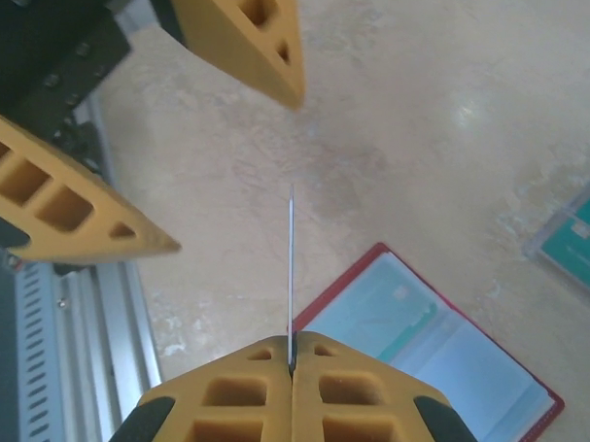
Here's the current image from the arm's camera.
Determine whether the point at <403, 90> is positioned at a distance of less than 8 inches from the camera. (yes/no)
no
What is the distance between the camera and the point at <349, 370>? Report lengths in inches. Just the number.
3
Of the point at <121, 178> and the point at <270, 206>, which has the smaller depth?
point at <270, 206>
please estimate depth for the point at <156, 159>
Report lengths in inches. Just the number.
17
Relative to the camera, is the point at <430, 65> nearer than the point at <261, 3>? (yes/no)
no
